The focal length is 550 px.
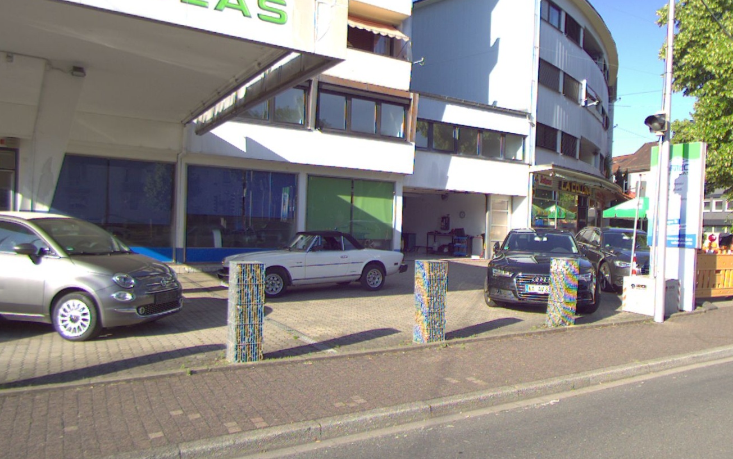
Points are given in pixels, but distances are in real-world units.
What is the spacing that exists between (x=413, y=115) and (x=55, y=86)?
12541 millimetres

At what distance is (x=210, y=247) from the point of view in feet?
55.5

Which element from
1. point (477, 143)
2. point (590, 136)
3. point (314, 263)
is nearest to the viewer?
point (314, 263)

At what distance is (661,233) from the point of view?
1025 centimetres

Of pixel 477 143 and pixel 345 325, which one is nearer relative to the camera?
pixel 345 325

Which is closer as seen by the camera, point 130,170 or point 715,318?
point 715,318

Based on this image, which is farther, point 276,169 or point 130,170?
point 276,169

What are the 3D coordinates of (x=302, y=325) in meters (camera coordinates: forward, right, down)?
(7.71, -0.87, 1.28)

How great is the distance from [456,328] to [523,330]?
92cm

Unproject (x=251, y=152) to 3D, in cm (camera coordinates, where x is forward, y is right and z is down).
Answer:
(1674, -338, -219)

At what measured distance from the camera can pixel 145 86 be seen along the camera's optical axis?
1187 centimetres

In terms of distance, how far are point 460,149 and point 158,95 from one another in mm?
12075

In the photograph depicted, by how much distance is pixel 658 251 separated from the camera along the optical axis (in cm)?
868

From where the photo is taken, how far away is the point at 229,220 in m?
17.2

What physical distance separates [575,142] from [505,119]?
11.2 metres

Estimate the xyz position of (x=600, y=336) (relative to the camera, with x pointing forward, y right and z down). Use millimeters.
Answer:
(7118, 3117, 1363)

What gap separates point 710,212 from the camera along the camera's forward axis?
200 ft

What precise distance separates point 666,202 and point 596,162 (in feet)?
80.9

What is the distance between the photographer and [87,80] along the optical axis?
37.7 feet

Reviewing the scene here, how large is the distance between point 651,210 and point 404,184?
14.2 m

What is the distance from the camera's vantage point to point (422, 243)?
88.7 feet

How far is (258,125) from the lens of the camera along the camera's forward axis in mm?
16735

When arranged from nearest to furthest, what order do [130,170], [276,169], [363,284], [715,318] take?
[715,318], [363,284], [130,170], [276,169]
